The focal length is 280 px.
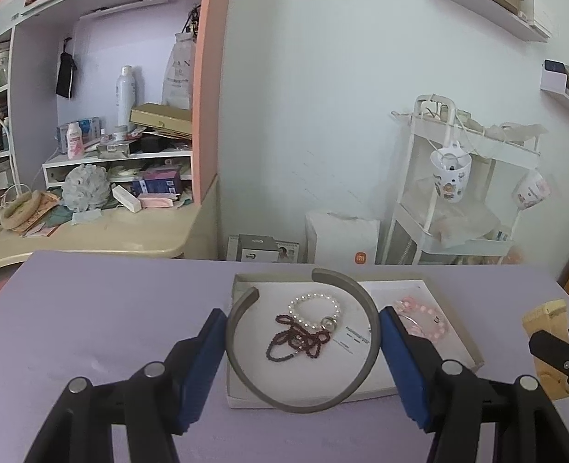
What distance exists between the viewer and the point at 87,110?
0.69m

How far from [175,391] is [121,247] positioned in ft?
1.62

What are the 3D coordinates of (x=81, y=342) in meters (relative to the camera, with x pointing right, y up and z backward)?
(-0.261, -0.135, -0.271)

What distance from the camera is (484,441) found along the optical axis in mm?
183

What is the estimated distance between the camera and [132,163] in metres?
0.67

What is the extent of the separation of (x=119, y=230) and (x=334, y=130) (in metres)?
0.66

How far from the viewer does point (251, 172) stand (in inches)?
34.61

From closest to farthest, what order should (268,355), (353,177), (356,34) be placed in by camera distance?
1. (268,355)
2. (356,34)
3. (353,177)

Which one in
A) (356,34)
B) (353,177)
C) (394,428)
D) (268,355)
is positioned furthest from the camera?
(353,177)

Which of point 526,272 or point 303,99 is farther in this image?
point 303,99

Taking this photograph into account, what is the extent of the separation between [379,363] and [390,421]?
0.254 feet

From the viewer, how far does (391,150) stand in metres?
0.86

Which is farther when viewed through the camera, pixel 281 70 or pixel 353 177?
pixel 353 177

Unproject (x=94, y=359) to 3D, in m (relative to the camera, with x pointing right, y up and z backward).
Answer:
(-0.228, -0.146, -0.255)

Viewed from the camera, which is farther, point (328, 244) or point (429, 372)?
point (328, 244)

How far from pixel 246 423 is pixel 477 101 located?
1115 millimetres

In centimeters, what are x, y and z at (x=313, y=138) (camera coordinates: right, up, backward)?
(8.7, 28.5, -83.5)

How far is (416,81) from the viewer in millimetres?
742

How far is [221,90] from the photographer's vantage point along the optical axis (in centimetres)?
74.5

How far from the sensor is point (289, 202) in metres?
0.94

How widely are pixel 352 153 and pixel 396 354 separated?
849mm

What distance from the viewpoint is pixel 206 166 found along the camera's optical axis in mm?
698

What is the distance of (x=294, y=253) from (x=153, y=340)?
2.424ft
